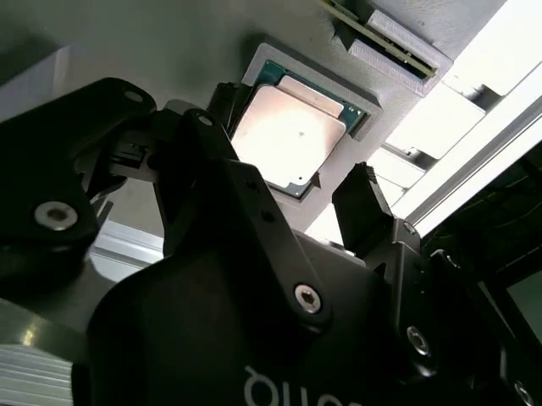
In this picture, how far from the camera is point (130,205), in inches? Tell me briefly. The distance from the camera to point (130,205) is 7.5 inches.
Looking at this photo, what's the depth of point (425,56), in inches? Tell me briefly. In this image, the depth of point (425,56) is roughly 4.4 inches.
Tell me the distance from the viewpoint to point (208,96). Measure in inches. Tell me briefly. Seen from the camera, point (208,96) lies at a depth of 5.8 inches.
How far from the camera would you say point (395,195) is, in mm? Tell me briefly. Point (395,195) lies at roughly 195 millimeters from the camera.
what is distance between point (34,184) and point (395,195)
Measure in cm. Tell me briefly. Point (34,184) and point (395,195) are 17.7 centimeters apart.
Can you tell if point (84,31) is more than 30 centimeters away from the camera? No
